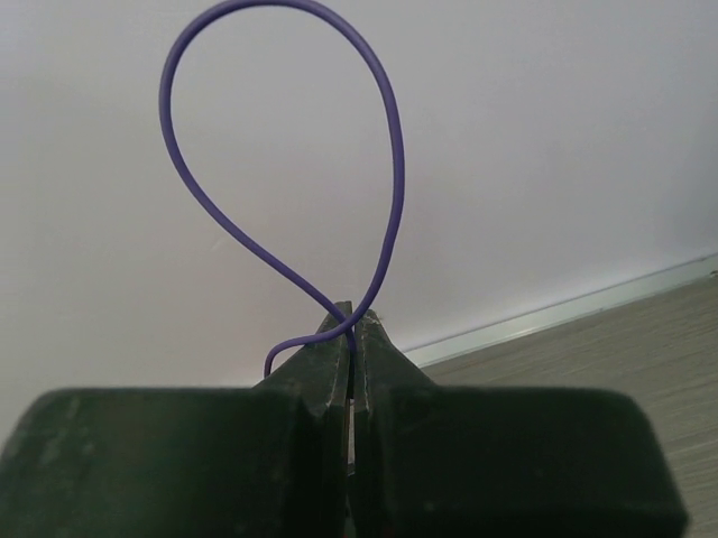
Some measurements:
Point [468, 222] has a depth from the camera of 401 mm.
From the viewpoint of this photo, point [607, 73] is 323 mm away.
Point [153, 378] lies at roughly 490 mm from the camera.
Measured in 3D, the distance from point [650, 65] to point [607, 73] is 33 mm.
In this image, the depth of point [70, 77] is roughly 277 mm.
Judging by eye, point [129, 176] is 326 mm from the camera.
Point [650, 65] appears at a camera distance of 324 mm.
